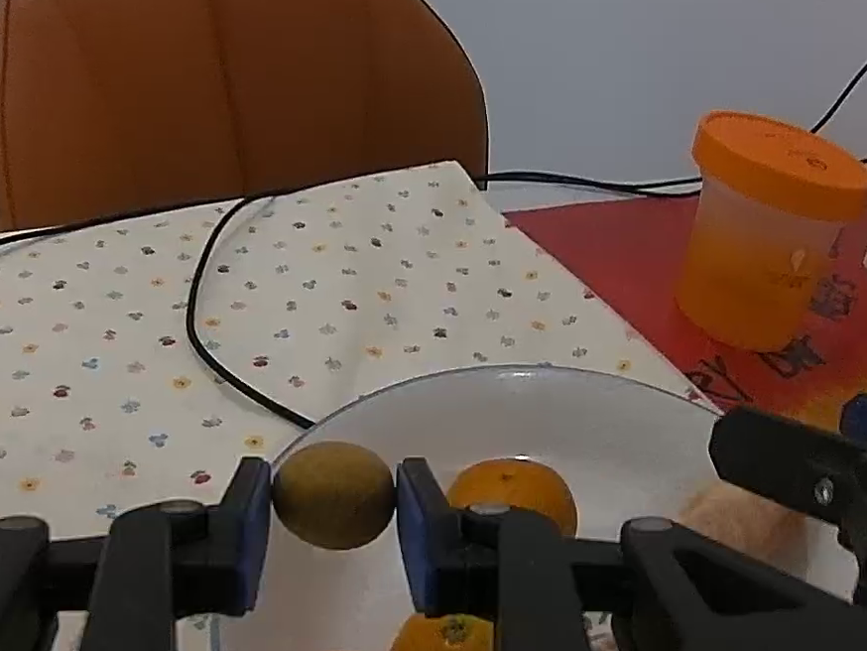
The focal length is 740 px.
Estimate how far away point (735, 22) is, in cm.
79.5
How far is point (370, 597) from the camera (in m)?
0.216
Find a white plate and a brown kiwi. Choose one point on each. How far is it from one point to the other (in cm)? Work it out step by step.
White plate: at (629, 446), depth ≈ 25.5 cm
Brown kiwi: at (331, 490), depth ≈ 14.0 cm
Difference in the image plane ≈ 11.0 cm
Depth difference = 25.5 - 14.0 = 11.5 cm
Total distance = √(difference in the image plane² + depth difference²) = √(11.0² + 11.5²) = 15.9 cm
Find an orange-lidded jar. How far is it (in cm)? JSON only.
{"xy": [778, 195], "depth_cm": 30.3}
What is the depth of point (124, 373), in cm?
31.4
